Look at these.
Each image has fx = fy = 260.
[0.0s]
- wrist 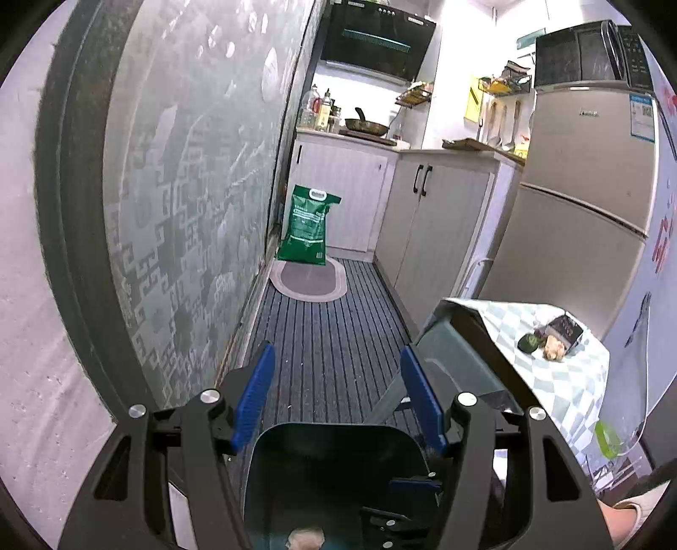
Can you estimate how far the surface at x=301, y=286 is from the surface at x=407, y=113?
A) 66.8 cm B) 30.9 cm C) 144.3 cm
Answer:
C) 144.3 cm
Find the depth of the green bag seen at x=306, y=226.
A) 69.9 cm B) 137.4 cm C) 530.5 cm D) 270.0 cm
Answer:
B) 137.4 cm
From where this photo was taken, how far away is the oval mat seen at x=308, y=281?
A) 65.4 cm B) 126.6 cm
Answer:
B) 126.6 cm
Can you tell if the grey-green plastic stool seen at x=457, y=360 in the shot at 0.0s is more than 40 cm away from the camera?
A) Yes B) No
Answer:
B) No
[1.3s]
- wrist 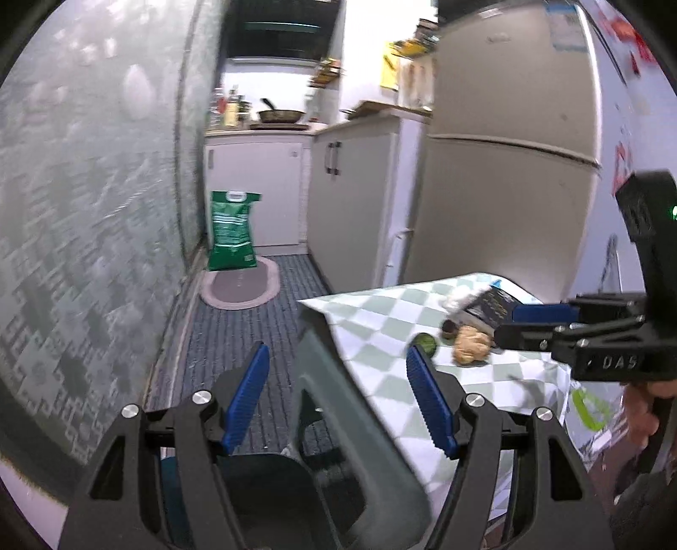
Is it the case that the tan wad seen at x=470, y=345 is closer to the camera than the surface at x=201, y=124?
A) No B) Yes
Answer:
B) Yes
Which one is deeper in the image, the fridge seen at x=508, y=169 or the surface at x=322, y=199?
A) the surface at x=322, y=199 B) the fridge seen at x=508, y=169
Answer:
A) the surface at x=322, y=199
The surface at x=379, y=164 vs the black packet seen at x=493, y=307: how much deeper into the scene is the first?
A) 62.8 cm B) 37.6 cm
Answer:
B) 37.6 cm
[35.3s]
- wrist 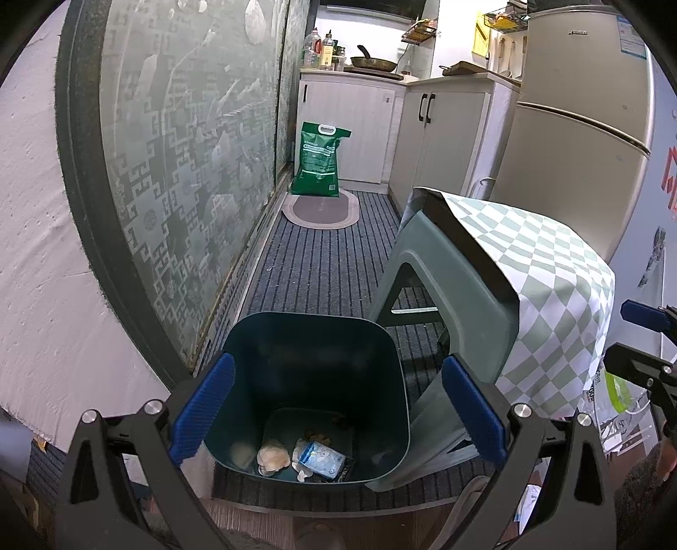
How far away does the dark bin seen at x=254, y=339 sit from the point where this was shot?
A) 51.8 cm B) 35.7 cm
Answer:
B) 35.7 cm
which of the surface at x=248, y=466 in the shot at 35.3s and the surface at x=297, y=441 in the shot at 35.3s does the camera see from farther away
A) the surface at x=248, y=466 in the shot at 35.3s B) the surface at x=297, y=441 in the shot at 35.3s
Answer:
B) the surface at x=297, y=441 in the shot at 35.3s
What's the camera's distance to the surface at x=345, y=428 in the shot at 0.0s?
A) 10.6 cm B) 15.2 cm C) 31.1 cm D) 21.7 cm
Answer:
C) 31.1 cm
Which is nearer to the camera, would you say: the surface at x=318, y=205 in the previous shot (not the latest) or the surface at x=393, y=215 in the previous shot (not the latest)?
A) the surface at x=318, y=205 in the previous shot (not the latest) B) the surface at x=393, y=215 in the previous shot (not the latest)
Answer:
B) the surface at x=393, y=215 in the previous shot (not the latest)
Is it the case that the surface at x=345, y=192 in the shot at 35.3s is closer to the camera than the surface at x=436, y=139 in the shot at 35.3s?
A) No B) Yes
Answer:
A) No
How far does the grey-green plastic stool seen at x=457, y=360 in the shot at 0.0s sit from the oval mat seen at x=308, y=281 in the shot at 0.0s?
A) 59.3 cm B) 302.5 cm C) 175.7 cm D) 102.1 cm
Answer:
D) 102.1 cm
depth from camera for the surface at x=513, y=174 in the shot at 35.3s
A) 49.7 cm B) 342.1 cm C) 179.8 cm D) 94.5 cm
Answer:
A) 49.7 cm
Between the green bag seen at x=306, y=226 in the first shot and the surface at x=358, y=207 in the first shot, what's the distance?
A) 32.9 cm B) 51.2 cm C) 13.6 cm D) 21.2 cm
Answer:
A) 32.9 cm
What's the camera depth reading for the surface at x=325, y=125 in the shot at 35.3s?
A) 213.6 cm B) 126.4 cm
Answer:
B) 126.4 cm
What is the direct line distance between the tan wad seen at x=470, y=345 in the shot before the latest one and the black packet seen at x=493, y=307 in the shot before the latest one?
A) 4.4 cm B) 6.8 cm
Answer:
B) 6.8 cm
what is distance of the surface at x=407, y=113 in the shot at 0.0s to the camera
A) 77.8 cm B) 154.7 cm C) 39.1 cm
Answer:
B) 154.7 cm
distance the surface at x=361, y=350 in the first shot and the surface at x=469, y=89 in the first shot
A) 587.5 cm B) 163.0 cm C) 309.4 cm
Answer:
B) 163.0 cm
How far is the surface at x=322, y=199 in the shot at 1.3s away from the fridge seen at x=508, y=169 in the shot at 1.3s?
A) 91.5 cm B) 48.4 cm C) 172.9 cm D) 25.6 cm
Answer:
A) 91.5 cm
